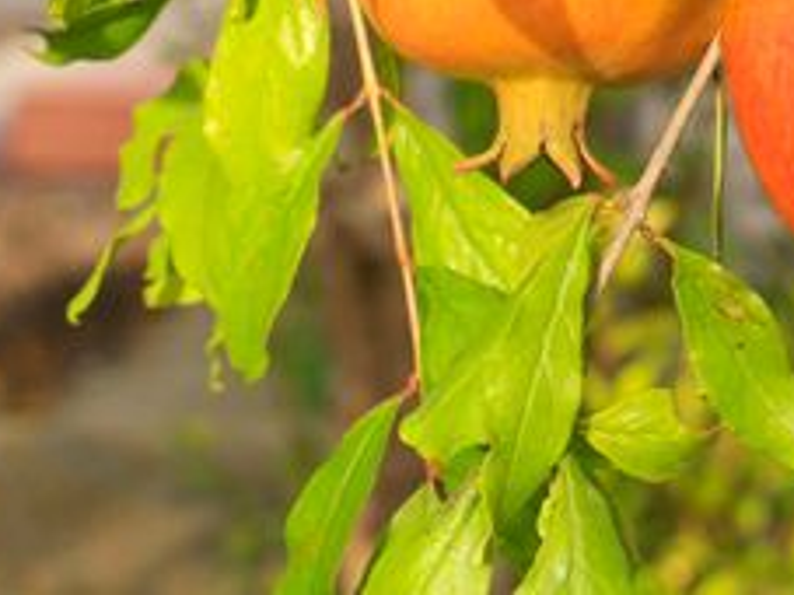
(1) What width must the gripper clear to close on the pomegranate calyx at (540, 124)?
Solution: Approximately 23 mm.
